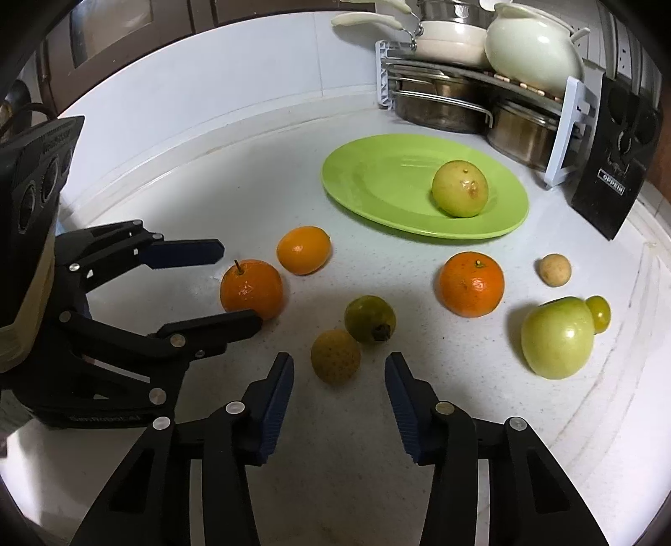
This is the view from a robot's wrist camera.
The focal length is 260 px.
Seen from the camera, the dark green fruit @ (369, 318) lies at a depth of 13 cm.
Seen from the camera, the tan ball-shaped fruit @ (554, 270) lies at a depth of 15 cm.
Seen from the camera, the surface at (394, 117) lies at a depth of 43 cm.
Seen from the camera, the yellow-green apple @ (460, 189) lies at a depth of 17 cm.
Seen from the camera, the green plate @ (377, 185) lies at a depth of 24 cm.
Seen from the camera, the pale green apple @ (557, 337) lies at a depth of 9 cm.
